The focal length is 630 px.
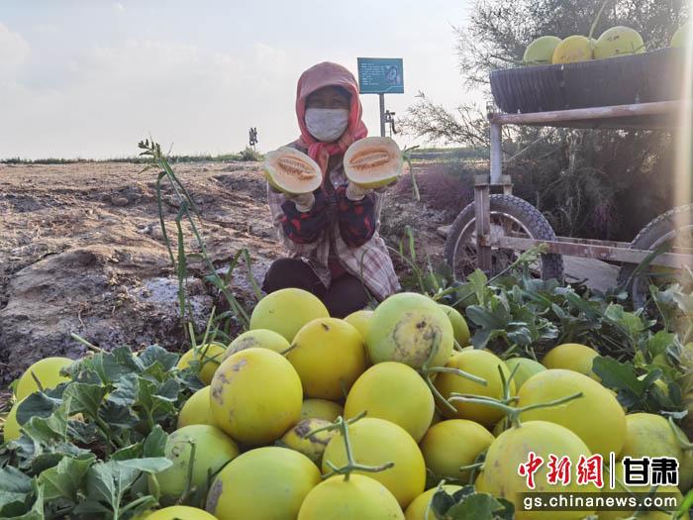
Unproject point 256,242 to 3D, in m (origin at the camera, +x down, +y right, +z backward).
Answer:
(-0.14, -0.71, -4.95)

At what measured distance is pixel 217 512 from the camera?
1043 millimetres

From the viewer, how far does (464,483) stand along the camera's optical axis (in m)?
1.16

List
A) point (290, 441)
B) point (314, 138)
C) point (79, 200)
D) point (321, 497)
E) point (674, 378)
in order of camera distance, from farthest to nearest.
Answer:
point (79, 200) → point (314, 138) → point (674, 378) → point (290, 441) → point (321, 497)

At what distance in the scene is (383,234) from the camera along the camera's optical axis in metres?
5.81

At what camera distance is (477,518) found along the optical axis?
2.92 feet

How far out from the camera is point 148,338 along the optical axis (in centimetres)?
348

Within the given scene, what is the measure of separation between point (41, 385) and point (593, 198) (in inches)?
227

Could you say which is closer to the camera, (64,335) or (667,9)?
(64,335)

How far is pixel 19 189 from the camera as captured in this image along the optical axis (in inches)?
230

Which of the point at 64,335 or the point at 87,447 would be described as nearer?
the point at 87,447

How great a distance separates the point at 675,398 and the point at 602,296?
33.0 inches

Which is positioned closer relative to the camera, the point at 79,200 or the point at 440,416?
the point at 440,416

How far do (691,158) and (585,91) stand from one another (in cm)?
204

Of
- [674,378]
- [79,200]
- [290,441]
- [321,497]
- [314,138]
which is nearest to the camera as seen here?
[321,497]

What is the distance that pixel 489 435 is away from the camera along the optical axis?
1232mm

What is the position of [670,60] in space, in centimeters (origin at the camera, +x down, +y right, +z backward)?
(-105, 172, -333)

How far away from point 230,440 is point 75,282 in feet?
9.72

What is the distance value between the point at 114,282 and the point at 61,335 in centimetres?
57

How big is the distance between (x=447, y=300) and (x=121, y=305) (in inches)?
90.6

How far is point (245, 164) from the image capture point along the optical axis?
928 cm

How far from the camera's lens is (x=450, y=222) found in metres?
6.65

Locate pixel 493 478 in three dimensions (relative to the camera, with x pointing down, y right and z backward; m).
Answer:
(0.36, 0.24, -1.03)
